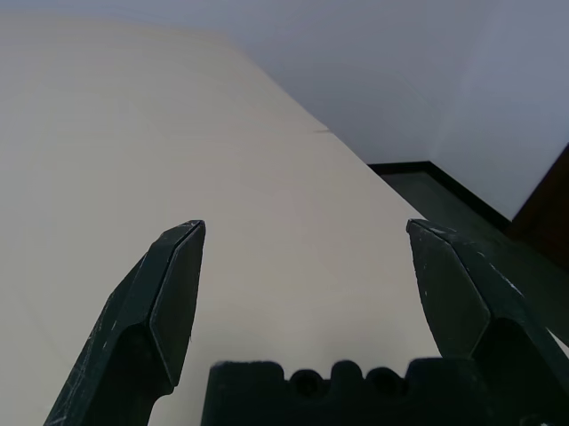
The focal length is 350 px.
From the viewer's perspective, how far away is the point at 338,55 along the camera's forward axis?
132.2cm

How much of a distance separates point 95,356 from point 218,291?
0.167m

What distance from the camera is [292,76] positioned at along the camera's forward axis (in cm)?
129.8

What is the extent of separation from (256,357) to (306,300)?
0.056 metres

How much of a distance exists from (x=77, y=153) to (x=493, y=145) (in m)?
1.877

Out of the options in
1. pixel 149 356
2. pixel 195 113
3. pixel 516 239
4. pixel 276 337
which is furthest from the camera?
pixel 516 239

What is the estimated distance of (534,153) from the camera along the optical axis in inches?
62.12

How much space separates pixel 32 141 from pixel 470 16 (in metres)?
1.726

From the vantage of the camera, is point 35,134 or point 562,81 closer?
point 35,134

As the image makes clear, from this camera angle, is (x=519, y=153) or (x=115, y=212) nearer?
(x=115, y=212)

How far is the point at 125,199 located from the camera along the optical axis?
0.295 metres

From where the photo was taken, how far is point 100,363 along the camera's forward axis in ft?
0.217

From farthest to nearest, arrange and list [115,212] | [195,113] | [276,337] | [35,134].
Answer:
[195,113], [35,134], [115,212], [276,337]

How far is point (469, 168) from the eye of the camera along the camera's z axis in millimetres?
1834

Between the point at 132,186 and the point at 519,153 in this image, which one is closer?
the point at 132,186

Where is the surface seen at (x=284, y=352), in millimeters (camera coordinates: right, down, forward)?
(3, 82, 204)

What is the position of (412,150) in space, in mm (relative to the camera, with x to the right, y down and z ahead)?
(717, -334, 1870)

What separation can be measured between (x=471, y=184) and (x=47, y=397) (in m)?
2.052

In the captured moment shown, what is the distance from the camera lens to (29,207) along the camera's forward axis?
0.268 metres

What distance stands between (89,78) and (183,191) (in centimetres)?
33.0

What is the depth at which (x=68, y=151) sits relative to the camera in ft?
1.123

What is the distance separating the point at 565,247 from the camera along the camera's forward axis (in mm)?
1597

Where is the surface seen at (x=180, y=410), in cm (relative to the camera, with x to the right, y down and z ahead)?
(-4.8, 9.7, 17.0)
